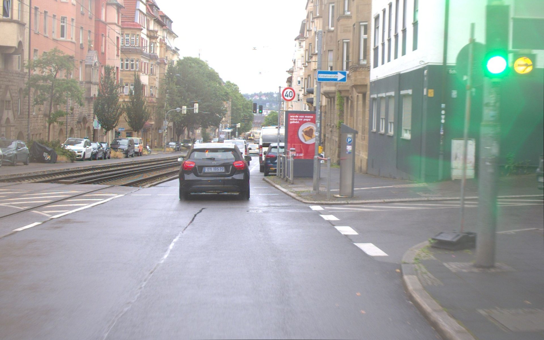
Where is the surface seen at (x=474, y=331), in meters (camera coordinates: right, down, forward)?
(1.62, 1.30, 7.71)

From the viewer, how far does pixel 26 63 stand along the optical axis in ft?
232

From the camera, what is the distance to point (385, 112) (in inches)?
1618

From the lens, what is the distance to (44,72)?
6578cm

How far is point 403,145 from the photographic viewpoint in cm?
3341

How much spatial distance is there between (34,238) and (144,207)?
6278mm

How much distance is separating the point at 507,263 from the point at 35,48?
65.5m

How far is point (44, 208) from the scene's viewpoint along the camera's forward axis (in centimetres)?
1986

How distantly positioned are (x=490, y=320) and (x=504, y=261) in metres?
3.77

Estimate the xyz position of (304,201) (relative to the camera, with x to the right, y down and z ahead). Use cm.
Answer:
(81, 82, 2317)

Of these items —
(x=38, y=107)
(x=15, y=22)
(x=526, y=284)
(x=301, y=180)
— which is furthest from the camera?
(x=38, y=107)

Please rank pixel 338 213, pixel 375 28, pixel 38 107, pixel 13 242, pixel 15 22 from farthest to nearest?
pixel 38 107
pixel 15 22
pixel 375 28
pixel 338 213
pixel 13 242

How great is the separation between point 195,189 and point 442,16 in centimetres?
854

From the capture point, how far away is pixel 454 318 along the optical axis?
8.25 m

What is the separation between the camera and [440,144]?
26.7 meters

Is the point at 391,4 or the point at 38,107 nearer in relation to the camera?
the point at 391,4

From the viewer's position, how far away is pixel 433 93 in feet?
88.5

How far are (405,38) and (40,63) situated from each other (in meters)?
37.0

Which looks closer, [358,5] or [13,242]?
[13,242]

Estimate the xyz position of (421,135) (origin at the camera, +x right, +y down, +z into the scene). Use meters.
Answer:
(4.57, -0.93, 29.41)

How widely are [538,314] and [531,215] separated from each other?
401 inches

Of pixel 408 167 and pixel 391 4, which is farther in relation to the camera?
pixel 391 4

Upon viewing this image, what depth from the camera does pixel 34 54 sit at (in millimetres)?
73118
